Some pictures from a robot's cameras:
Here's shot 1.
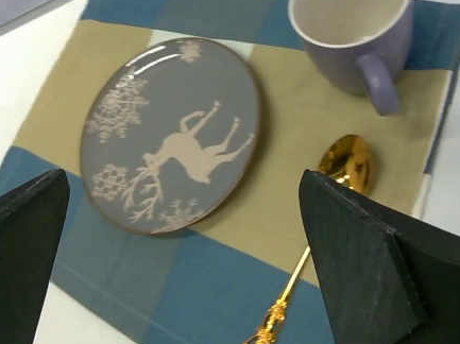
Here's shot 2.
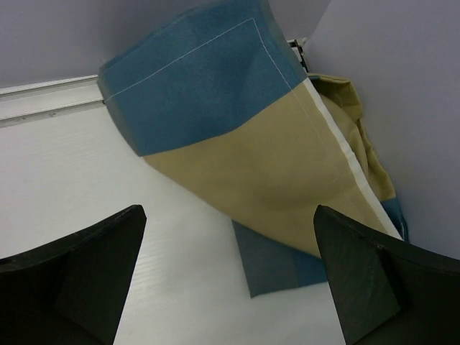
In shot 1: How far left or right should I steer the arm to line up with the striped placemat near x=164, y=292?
Around 15 mm left.
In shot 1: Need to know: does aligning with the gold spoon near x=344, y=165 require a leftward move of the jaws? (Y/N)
N
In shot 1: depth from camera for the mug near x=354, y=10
332 mm or so.
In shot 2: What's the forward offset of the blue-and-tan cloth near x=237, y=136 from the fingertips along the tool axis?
82 mm.
